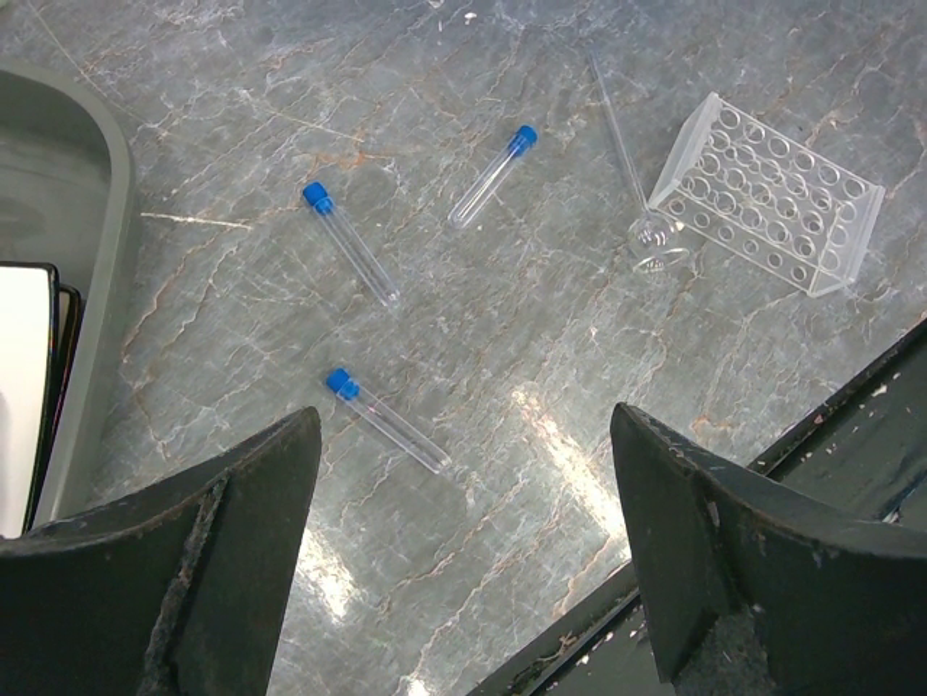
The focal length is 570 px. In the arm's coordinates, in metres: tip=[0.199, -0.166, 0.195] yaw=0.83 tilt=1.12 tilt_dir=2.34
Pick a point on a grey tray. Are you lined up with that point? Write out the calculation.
Grey tray: at (68, 216)
Going straight down, the gripper lands at: (427, 457)
Error right in the picture: about -0.209 m
Error up in the picture: about 0.132 m
Picture right, in the arm's axes = (cos(yaw), sin(yaw)) = (cos(0.83), sin(0.83)) = (0.675, 0.738)
Picture up, in the arm's axes = (-sin(yaw), cos(yaw)) = (-0.738, 0.675)
Move = error right * picture right + error up * picture up = -0.209 * (0.675, 0.738) + 0.132 * (-0.738, 0.675) = (-0.238, -0.065) m
Goal = tip + move = (0.199, -0.166) + (-0.238, -0.065) = (-0.039, -0.231) m
Length of the move = sqrt((-0.238)^2 + (-0.065)^2) = 0.247 m
Lined up (within 0.02 m)? 0.247 >= 0.02, so no
